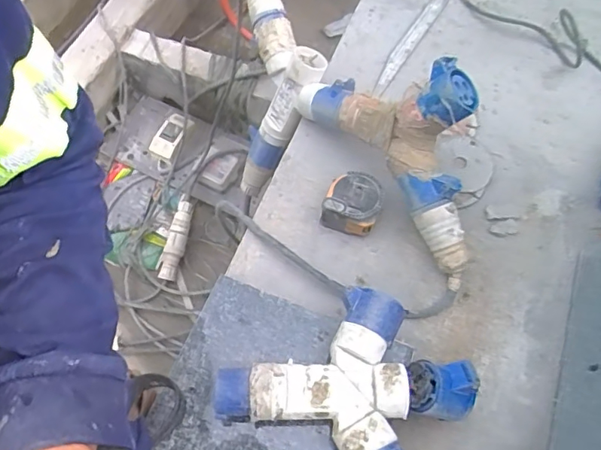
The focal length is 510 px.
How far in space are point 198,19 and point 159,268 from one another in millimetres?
860

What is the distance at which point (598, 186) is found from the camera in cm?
62.8

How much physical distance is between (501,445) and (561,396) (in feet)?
0.264

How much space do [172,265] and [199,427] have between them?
877mm

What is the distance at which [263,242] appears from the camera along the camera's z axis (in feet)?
1.949

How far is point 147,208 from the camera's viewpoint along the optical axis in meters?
1.412

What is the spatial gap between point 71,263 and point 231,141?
1.130 meters

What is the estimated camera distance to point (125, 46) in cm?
142.9

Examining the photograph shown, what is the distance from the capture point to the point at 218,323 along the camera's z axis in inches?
20.68

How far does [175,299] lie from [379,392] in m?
0.932

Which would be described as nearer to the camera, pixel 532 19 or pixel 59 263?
pixel 59 263

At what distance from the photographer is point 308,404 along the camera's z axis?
45.3 centimetres

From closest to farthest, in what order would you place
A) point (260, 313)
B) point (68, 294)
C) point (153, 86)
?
point (68, 294) → point (260, 313) → point (153, 86)

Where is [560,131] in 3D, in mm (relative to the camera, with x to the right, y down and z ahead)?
(345, -124, 675)

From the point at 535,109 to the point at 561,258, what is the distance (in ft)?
0.719

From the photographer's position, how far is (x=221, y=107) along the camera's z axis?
1.417 m

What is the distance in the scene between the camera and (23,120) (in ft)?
0.959

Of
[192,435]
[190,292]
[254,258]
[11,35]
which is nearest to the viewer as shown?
[11,35]

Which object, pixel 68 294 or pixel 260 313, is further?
pixel 260 313

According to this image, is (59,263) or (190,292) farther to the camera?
(190,292)

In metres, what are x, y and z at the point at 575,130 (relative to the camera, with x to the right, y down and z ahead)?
(0.364, -0.125, 0.674)

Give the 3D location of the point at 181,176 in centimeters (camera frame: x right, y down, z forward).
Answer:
(-32.6, -13.4, 139.9)

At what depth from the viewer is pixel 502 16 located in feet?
2.474
